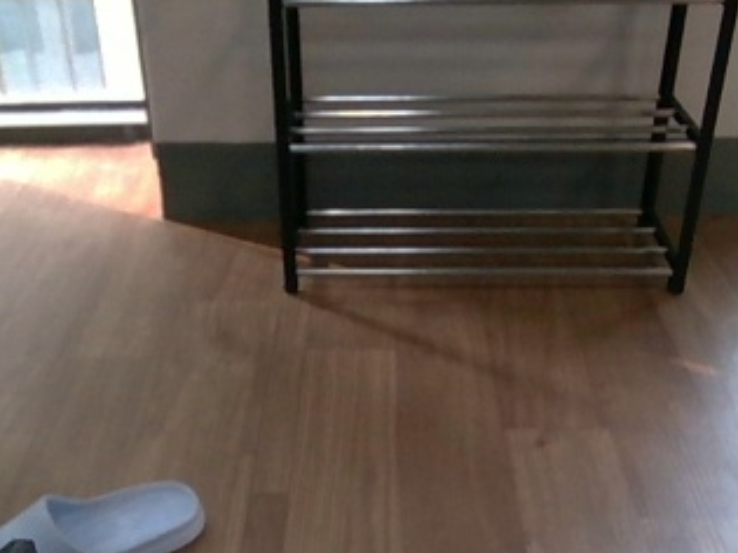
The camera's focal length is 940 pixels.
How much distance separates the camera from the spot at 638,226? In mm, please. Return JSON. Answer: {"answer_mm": 1390}
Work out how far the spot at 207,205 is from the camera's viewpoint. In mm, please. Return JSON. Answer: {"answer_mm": 1444}
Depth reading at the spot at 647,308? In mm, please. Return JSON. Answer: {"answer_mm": 1175}
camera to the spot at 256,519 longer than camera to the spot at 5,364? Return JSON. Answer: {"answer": false}
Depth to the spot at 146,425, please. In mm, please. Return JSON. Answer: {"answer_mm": 945}
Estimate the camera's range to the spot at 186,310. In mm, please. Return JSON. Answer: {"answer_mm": 1168}
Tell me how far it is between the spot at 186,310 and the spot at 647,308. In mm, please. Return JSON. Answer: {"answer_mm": 578}
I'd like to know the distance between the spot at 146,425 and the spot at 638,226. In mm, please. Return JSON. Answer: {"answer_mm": 799}
